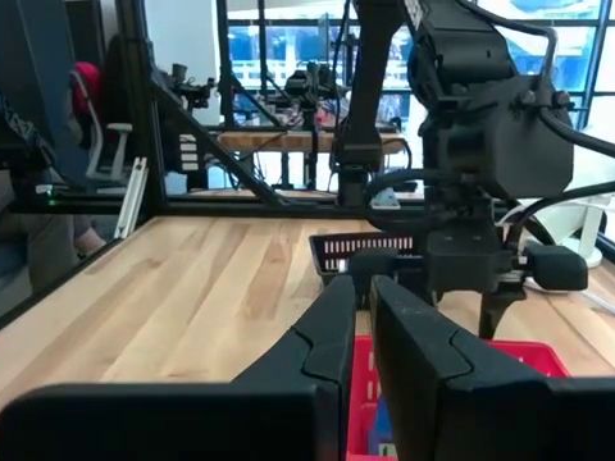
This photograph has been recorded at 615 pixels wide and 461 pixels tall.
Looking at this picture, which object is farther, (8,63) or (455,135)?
(8,63)

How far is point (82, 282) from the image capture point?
53.5 cm

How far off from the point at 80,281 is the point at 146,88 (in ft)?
1.143

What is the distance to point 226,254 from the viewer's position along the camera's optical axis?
610 mm

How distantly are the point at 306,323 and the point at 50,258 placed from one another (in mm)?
1708

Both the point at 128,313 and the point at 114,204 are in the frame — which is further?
the point at 114,204

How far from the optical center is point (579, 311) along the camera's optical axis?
0.444m

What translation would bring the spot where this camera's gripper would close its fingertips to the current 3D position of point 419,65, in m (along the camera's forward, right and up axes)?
(0.217, 0.073, 0.149)

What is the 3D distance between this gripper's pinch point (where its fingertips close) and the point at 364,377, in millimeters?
229

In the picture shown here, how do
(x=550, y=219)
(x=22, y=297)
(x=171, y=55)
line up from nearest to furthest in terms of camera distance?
1. (x=550, y=219)
2. (x=22, y=297)
3. (x=171, y=55)

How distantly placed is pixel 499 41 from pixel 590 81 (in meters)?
4.471

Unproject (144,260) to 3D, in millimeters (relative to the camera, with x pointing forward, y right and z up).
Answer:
(595, -228, -42)

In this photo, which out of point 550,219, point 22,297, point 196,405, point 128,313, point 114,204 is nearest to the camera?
point 196,405

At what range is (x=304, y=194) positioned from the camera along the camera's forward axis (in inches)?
33.17

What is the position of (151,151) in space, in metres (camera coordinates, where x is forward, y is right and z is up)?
(0.747, -0.273, 0.139)

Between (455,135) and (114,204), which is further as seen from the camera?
(114,204)

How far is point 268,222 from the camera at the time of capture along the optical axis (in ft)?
2.429

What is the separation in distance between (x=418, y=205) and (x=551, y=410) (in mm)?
763

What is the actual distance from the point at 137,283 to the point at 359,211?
381 mm

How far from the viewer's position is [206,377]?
366 mm

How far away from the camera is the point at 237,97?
2010mm

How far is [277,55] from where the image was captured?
405.8 cm

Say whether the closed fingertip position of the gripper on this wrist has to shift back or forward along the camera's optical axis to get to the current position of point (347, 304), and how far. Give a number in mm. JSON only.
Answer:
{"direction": "back", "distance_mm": 22}

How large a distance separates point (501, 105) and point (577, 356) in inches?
10.49

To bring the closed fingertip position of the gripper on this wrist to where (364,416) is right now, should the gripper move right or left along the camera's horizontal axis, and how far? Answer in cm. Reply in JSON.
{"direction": "right", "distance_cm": 2.5}

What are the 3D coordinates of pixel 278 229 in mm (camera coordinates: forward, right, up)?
(705, -47, 1)

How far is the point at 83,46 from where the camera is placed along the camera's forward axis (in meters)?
3.440
